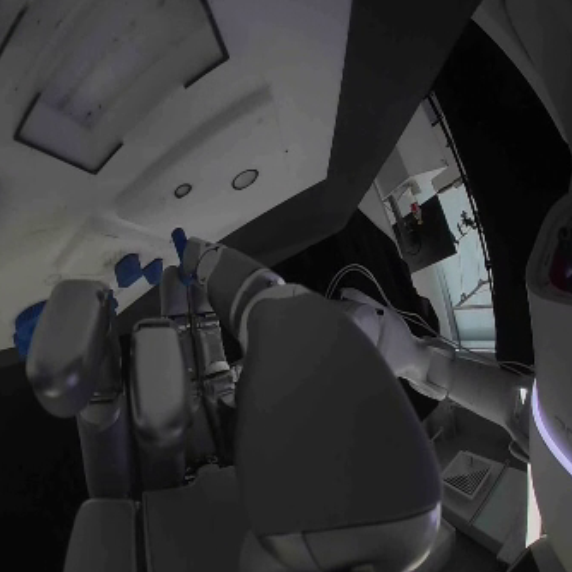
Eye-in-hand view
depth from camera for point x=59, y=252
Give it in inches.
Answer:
4.3 in.
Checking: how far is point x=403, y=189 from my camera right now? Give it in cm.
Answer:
150.8 cm.
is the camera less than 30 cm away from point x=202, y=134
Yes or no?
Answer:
Yes.
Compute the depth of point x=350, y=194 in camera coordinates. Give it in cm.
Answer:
38.9 cm.
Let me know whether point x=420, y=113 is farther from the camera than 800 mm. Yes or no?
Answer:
Yes.
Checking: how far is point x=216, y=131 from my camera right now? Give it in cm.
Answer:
11.7 cm.
